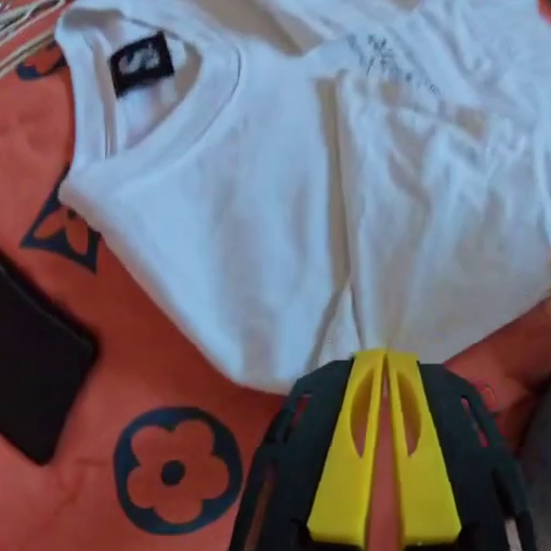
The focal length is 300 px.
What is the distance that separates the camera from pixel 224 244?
0.497 ft

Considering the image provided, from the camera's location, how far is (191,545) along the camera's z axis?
11.5 cm

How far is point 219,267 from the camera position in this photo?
0.490ft

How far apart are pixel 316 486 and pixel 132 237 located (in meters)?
0.122

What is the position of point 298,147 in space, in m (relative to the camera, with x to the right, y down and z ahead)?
(0.009, -0.071, 0.167)

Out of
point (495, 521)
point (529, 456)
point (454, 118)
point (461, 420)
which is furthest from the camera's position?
point (454, 118)

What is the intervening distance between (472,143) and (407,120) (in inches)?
2.33

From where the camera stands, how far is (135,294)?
0.494 ft

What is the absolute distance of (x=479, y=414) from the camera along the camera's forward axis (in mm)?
68

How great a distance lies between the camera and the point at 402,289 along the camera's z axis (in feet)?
0.521

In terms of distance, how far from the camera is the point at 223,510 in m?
0.123

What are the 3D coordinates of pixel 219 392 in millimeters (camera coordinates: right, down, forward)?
(-29, 54, 142)

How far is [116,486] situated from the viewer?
0.124 m

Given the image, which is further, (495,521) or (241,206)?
(241,206)

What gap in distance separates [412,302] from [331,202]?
71 mm

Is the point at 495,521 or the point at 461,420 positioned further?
the point at 461,420

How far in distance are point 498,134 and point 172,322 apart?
28.0 centimetres

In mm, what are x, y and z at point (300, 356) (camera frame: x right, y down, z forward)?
(11, 39, 146)

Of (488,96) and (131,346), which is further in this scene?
(488,96)

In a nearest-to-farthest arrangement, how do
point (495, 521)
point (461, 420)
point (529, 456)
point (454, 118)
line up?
1. point (495, 521)
2. point (461, 420)
3. point (529, 456)
4. point (454, 118)

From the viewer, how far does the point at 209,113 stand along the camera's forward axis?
0.167 metres

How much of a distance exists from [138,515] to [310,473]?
120 mm

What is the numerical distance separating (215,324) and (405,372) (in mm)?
90
